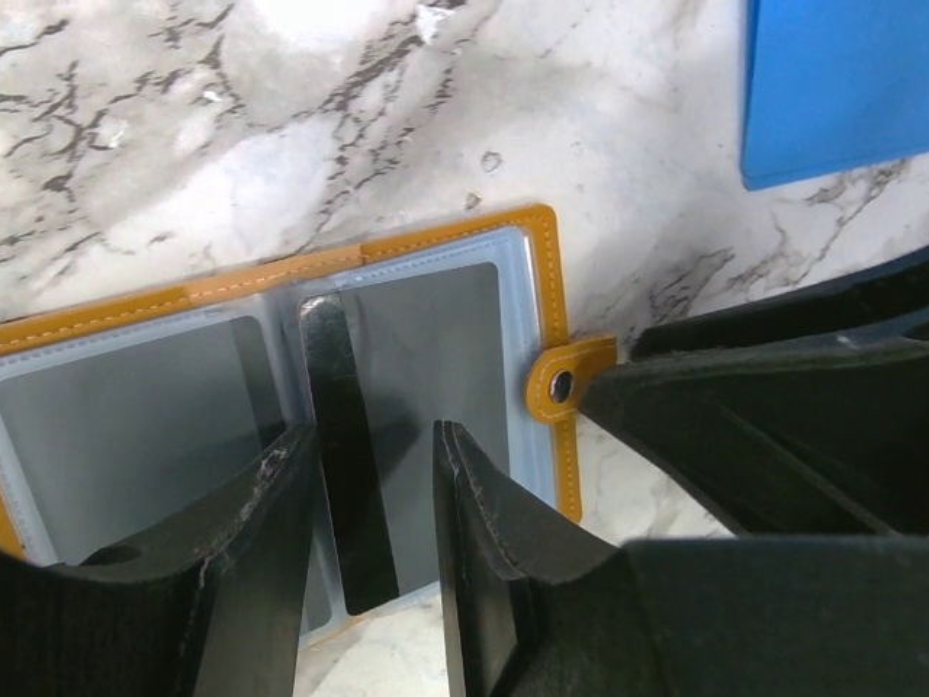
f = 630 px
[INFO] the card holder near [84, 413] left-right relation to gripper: left
